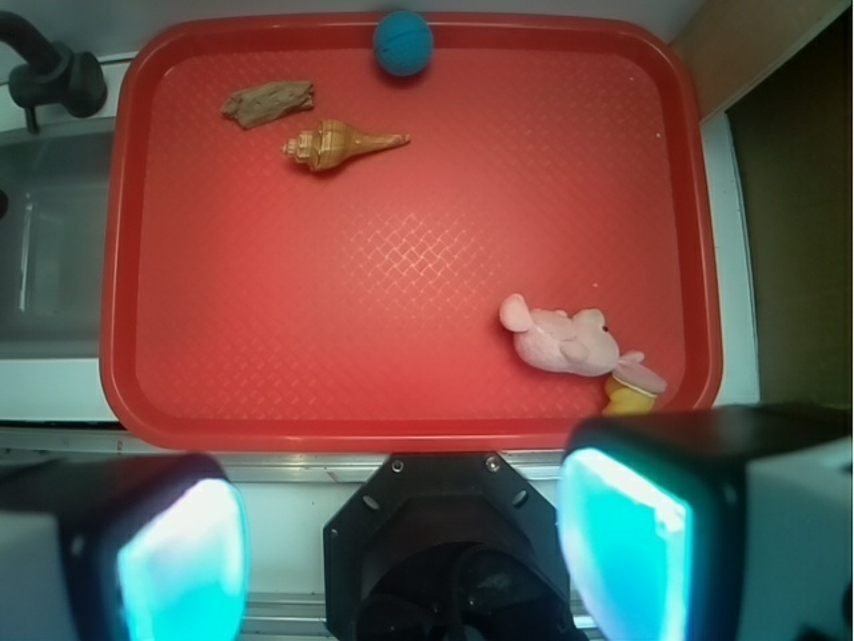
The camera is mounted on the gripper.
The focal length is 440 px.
How wide must the gripper open to fit around the red textured plastic tray?
(A) 52.3 centimeters
(B) 14.1 centimeters
(C) 100.4 centimeters
(D) 27.2 centimeters

D

Checking: how far is the red textured plastic tray at (402, 387) from the small tan-orange knobbly spiral shell at (340, 142)?
(A) 5.8 centimeters
(B) 10.2 centimeters
(C) 17.9 centimeters

C

Measure longest side of the red textured plastic tray.
(A) 43.7 centimeters
(B) 68.0 centimeters

A

